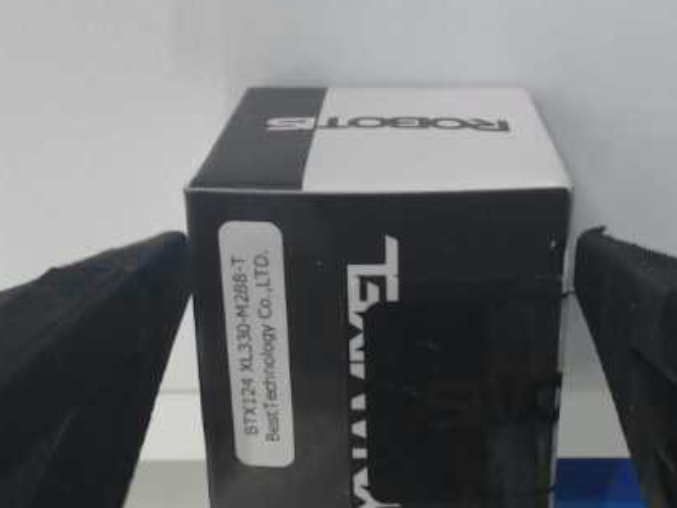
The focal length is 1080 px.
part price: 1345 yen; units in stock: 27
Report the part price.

1345 yen

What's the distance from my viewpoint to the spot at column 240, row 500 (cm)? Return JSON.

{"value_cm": 15.0}

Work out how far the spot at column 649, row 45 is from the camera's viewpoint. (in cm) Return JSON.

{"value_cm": 17.4}

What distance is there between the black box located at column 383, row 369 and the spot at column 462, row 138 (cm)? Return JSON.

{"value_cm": 3.5}

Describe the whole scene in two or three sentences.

A black and white product box with printed lettering and a white sticker fills the middle of the view. Dark gripper fingers reach in from the left and right, on either side of the box. The background is plain and pale, with a patch of blue at the lower right.

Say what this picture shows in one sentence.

A black and white cardboard box with a white label stands between two dark gripper fingers against a pale background.

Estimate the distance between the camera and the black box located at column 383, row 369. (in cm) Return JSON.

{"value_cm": 14.0}

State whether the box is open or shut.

Shut

